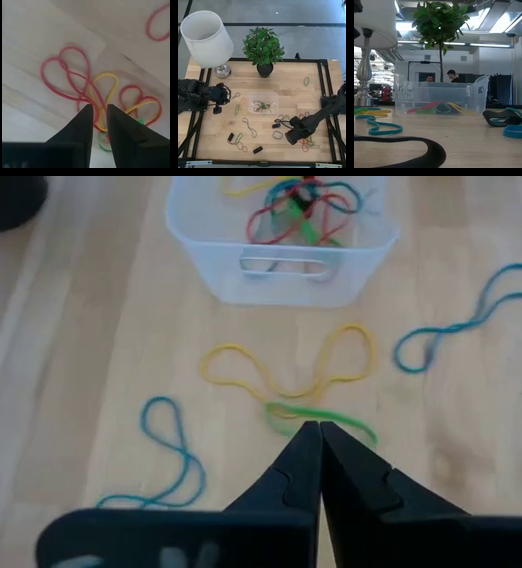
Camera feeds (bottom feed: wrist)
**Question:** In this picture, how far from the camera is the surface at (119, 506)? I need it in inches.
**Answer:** About 9.5 inches

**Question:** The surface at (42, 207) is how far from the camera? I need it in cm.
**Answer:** About 32.4 centimetres

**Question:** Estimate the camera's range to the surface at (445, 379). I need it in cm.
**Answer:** About 25.6 centimetres

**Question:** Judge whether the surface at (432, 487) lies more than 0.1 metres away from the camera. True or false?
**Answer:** True

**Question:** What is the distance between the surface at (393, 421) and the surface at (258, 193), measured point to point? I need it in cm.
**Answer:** About 22.9 centimetres

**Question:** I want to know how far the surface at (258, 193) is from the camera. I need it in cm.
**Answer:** About 31.8 centimetres

